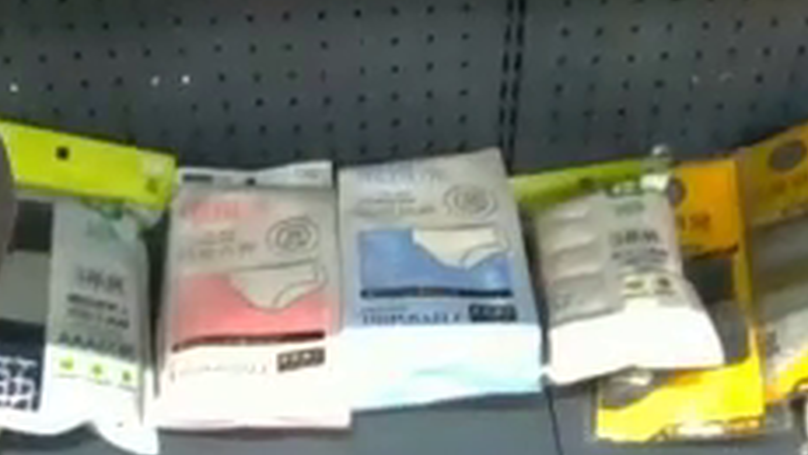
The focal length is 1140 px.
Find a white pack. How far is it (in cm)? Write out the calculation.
Pixel: (246, 309)
Endpoints: (162, 298), (337, 293)
Size in pixels = sqrt((337 - 162)^2 + (298 - 293)^2) = 175 px
Physical size: about 11.3 cm
Distance = focal length * physical size / size in pixels = 1140 * 11.3 / 175 = 73.6 cm
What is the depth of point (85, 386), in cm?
68.1
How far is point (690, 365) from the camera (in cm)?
69.4
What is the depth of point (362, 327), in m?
0.697
